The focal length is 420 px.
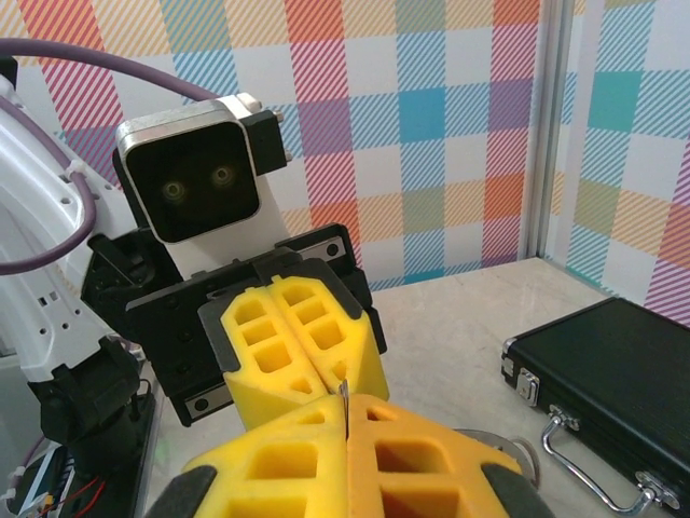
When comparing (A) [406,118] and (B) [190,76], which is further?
(A) [406,118]

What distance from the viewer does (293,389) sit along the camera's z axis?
4.80 inches

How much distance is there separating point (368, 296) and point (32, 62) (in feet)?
2.111

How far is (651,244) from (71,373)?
2.579 feet

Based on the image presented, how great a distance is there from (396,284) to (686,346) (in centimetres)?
48.2

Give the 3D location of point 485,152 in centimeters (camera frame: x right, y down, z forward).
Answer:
(27.7, -20.5, 80.3)

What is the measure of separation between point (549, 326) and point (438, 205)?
354 mm

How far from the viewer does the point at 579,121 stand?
2.430 feet

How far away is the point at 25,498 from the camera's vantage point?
0.447 m

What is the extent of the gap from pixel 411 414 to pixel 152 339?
4.78 inches

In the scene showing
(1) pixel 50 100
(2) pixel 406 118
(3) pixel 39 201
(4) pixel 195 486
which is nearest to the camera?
(4) pixel 195 486

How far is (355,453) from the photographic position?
6.7cm

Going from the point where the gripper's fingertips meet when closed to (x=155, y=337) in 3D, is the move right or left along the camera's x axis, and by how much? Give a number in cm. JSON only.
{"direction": "left", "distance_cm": 7.4}

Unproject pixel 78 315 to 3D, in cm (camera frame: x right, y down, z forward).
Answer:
(-25.1, 5.3, 40.2)

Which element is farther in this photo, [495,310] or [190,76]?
[495,310]

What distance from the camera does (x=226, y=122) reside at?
14.6 centimetres

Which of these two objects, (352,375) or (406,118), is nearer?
(352,375)

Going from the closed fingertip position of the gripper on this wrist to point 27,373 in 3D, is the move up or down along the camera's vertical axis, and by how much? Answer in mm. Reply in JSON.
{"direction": "down", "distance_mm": 69}

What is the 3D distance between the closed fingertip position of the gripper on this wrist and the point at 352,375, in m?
0.029

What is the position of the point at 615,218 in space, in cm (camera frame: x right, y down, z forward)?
(46.1, -7.0, 70.4)

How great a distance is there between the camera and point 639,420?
15.19 inches

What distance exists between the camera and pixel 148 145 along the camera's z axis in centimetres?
13.9

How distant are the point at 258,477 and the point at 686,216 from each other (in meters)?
0.728

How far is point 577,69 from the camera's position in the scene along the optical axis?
2.374 feet

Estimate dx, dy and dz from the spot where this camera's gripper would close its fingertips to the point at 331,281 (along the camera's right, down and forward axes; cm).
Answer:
(-0.5, -2.7, 6.6)

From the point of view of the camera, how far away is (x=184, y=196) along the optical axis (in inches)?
6.11

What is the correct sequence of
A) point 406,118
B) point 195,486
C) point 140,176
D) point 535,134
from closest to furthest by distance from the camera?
point 195,486, point 140,176, point 406,118, point 535,134
